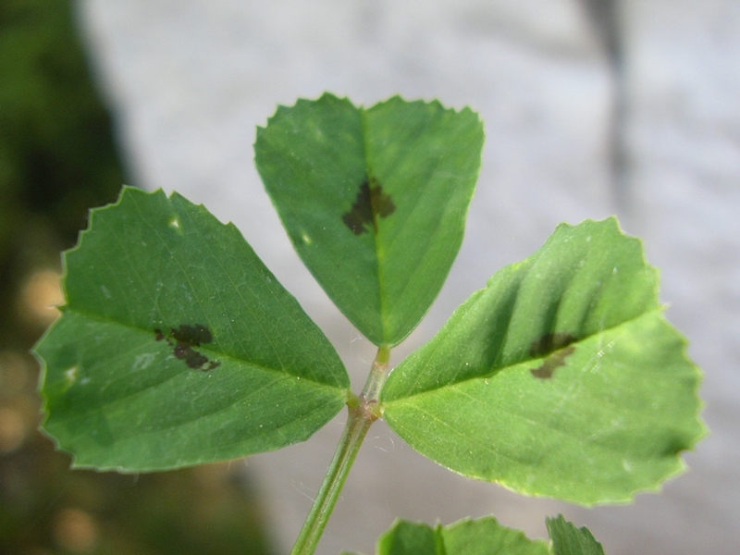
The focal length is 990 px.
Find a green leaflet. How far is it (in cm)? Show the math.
Location: (556, 376)
Edge pixels: (389, 424), (684, 340)
Size in pixels = √((684 - 389)² + (424 - 340)²) = 307 px
Actual size ≈ 1.8 cm
Distance = focal length · actual size / size in pixels = 990 · 1.8 / 307 = 5.8 cm
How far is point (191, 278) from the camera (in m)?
0.062
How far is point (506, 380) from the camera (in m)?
0.061
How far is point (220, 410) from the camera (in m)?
0.061
